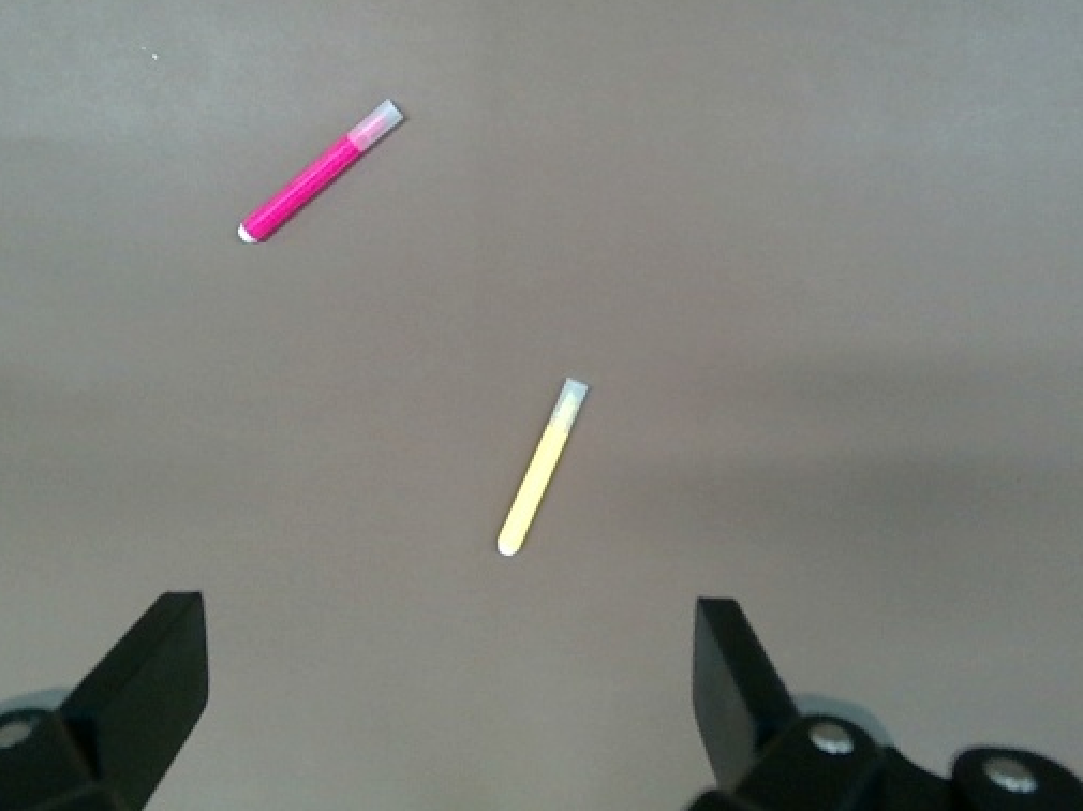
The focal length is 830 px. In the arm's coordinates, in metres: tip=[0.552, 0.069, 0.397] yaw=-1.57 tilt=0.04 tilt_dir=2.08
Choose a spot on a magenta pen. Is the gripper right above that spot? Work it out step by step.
Magenta pen: at (387, 119)
Spot straight below the gripper: (513, 324)
Error right in the image ~ -0.081 m
Error up in the image ~ 0.137 m
Image right, in the arm's axes = (cos(yaw), sin(yaw)) = (cos(-1.57), sin(-1.57)) = (0.001, -1.000)
Image up, in the arm's axes = (-sin(yaw), cos(yaw)) = (1.000, 0.001)
Move = error right * image right + error up * image up = -0.081 * (0.001, -1.000) + 0.137 * (1.000, 0.001) = (0.137, 0.081) m
Target = tip + move = (0.552, 0.069) + (0.137, 0.081) = (0.689, 0.150) m
Distance to move = sqrt(0.137**2 + 0.081**2) = 0.159 m
Lined up (within 0.02 m)? 0.159 >= 0.02, so no
